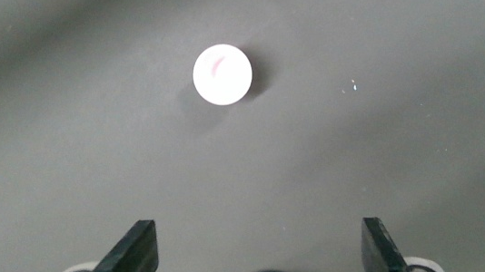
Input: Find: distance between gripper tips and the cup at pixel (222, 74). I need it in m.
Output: The fingertips are 0.343 meters from the cup at pixel (222, 74).
